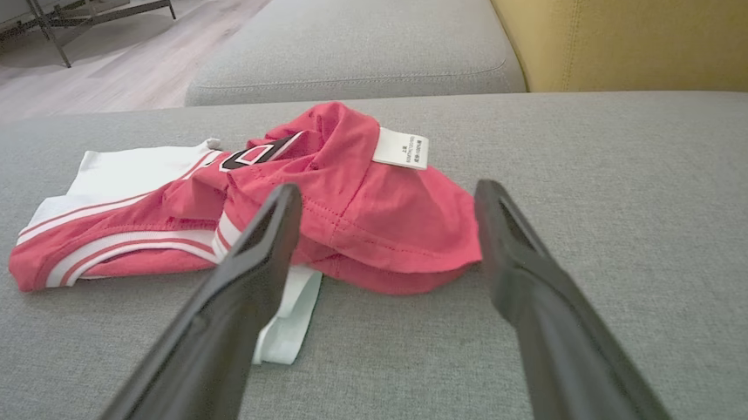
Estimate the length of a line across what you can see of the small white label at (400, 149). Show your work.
Physical size ≈ 3.0 cm
Edges: (377, 144), (427, 155)
Apparent size = √((427 - 377)² + (155 - 144)²) = 51 px
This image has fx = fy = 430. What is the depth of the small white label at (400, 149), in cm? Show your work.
Distance from the camera = focal length · physical size / apparent size = 430 · 3.0 / 51 = 25.3 cm
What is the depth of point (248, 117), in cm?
48.5
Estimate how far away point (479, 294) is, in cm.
25.0
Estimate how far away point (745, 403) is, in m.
0.193
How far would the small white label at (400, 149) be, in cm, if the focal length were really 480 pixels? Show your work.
Distance from the camera = focal length · physical size / apparent size = 480 · 3.0 / 51 = 28.2 cm
